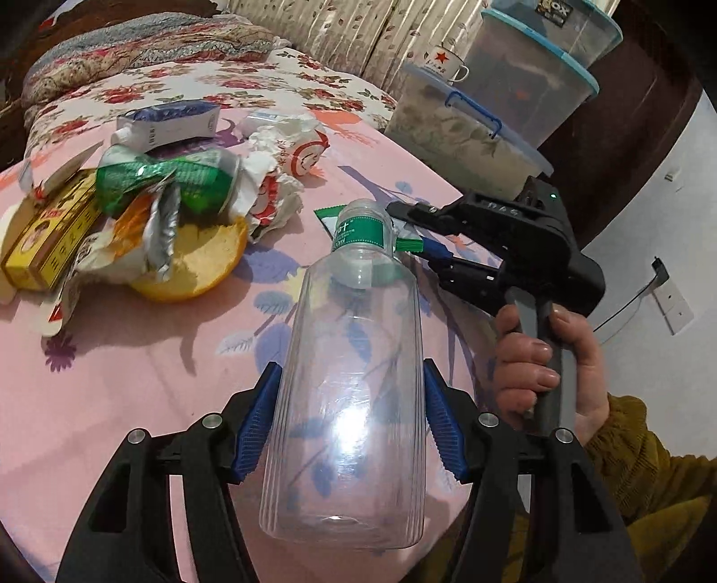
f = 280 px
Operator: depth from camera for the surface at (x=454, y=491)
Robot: 144 mm
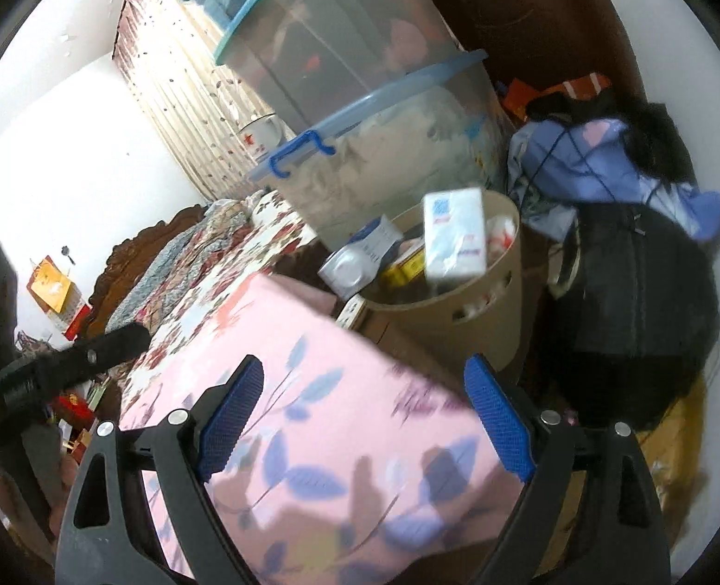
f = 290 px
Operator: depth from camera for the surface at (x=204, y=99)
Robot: 1291 mm
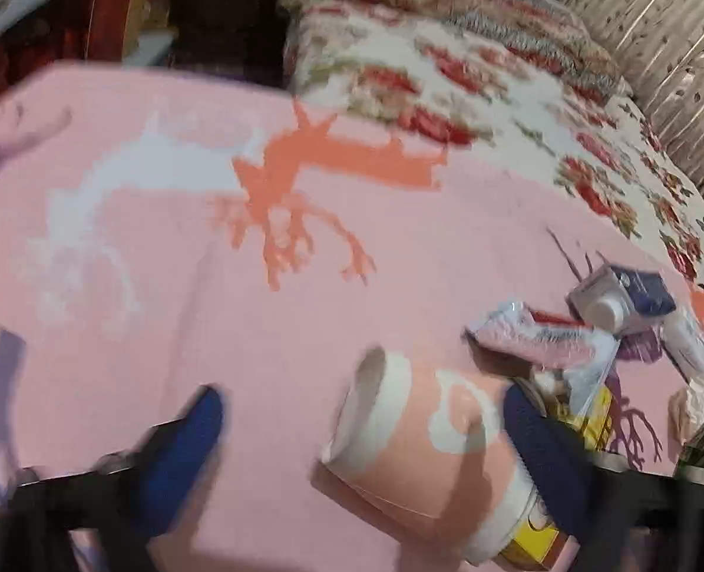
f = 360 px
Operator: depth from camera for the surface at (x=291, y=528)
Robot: 127 mm
